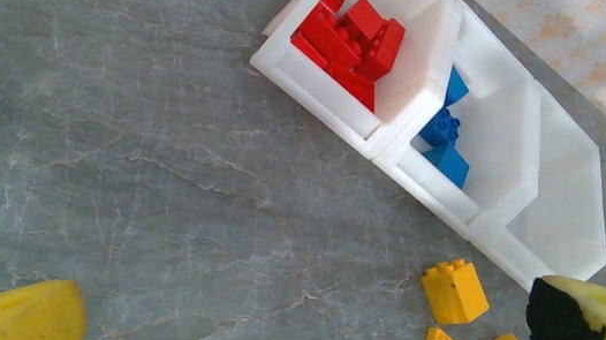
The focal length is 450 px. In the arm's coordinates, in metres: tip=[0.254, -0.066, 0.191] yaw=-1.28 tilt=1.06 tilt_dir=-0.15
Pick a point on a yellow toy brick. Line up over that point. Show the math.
Yellow toy brick: pixel (453, 287)
Going straight down, the gripper lands at: (86, 332)
Gap right in the image ≈ 0.255 m
Gap up in the image ≈ 0.037 m
Image right, in the arm's axes = (cos(yaw), sin(yaw)) = (cos(-1.28), sin(-1.28)) = (0.287, -0.958)
Image up, in the arm's axes = (-sin(yaw), cos(yaw)) = (0.958, 0.287)
Move = gap right * image right + gap up * image up = 0.255 * (0.287, -0.958) + 0.037 * (0.958, 0.287) = (0.109, -0.234) m
Target = tip + move = (0.254, -0.066) + (0.109, -0.234) = (0.363, -0.300) m
Distance to move = sqrt(0.109^2 + (-0.234)^2) = 0.258 m
Lined up before the move (within 0.02 m)? 0.258 >= 0.02, so no
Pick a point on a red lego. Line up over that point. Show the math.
Red lego: pixel (380, 54)
Going straight down, the gripper lands at: (86, 332)
Gap right in the image ≈ 0.189 m
Gap up in the image ≈ 0.225 m
Image right, in the arm's axes = (cos(yaw), sin(yaw)) = (cos(-1.28), sin(-1.28)) = (0.287, -0.958)
Image up, in the arm's axes = (-sin(yaw), cos(yaw)) = (0.958, 0.287)
Move = gap right * image right + gap up * image up = 0.189 * (0.287, -0.958) + 0.225 * (0.958, 0.287) = (0.270, -0.116) m
Target = tip + move = (0.254, -0.066) + (0.270, -0.116) = (0.524, -0.182) m
Distance to move = sqrt(0.270^2 + (-0.116)^2) = 0.294 m
Lined up before the move (within 0.02 m)? 0.294 >= 0.02, so no
